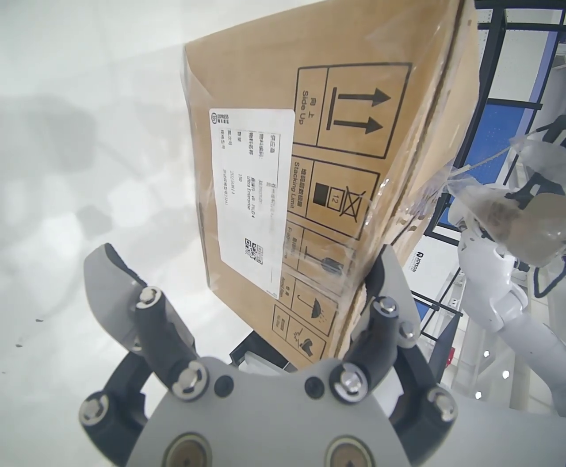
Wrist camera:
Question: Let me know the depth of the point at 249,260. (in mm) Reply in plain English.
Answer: Relative to the camera, the point at 249,260 sits at a depth of 163 mm.

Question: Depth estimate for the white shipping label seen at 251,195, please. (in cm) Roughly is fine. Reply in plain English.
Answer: In camera coordinates, the white shipping label seen at 251,195 has a depth of 14 cm.

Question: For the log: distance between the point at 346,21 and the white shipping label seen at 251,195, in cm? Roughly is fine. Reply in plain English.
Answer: Going straight from the point at 346,21 to the white shipping label seen at 251,195 covers 9 cm.

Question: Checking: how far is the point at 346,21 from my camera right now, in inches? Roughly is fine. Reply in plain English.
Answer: Relative to the camera, the point at 346,21 sits at a depth of 3 in.

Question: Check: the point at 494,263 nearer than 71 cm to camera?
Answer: yep

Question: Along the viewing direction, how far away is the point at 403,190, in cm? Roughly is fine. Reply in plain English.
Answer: The camera is separated from the point at 403,190 by 9 cm.

